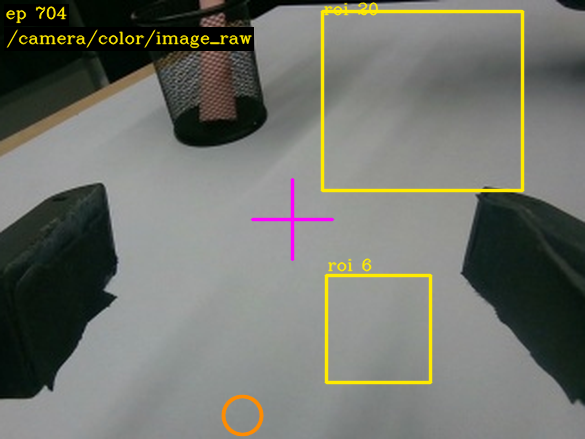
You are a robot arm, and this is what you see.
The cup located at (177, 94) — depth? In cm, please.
The cup located at (177, 94) is at a depth of 30.0 cm.
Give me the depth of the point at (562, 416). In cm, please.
The point at (562, 416) appears at a camera distance of 14.1 cm.
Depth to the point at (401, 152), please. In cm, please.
The range from the camera to the point at (401, 152) is 28.1 cm.
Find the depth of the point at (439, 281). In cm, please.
Seen from the camera, the point at (439, 281) lies at a depth of 19.2 cm.
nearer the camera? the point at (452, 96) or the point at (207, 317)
Out of the point at (452, 96) and the point at (207, 317), closest to the camera is the point at (207, 317).
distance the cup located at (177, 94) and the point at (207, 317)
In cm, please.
distance from the cup located at (177, 94) to the point at (207, 317) is roughly 18.7 cm
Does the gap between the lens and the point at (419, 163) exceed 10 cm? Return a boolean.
true
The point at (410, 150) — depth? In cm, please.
The camera is separated from the point at (410, 150) by 28.1 cm.
